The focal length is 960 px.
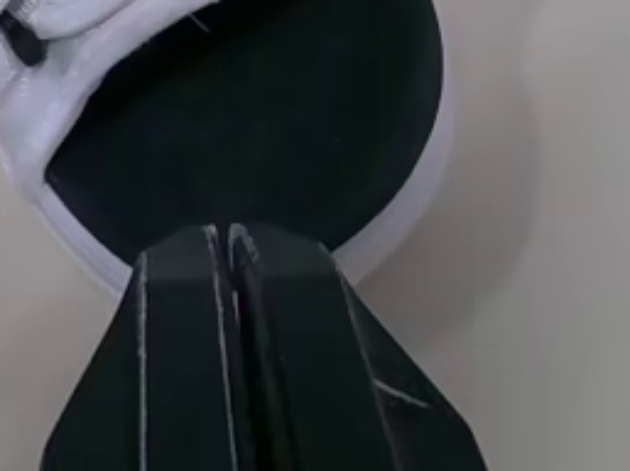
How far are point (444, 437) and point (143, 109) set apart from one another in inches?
4.49

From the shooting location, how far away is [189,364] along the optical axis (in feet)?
0.231

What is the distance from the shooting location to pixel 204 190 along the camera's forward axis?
157 millimetres

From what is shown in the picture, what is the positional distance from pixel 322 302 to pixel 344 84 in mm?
95

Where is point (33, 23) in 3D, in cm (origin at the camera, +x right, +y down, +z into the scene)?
(-4.8, -3.6, 15.7)

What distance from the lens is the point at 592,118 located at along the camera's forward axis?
0.213m

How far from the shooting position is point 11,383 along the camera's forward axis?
0.608ft

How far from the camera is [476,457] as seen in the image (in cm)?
6.9

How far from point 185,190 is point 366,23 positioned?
0.150 ft

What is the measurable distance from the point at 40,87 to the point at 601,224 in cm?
11.1

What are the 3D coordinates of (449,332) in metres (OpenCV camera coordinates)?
(0.024, 0.018, 0.185)

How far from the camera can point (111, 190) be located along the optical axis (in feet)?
0.536

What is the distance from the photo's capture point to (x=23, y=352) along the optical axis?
189 mm

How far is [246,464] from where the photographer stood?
6.5 cm

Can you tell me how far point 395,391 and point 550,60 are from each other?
6.57 inches

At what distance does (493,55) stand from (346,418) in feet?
0.562

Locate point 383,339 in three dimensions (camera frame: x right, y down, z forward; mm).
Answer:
(5, 8, 75)

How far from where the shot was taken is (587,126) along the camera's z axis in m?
0.212
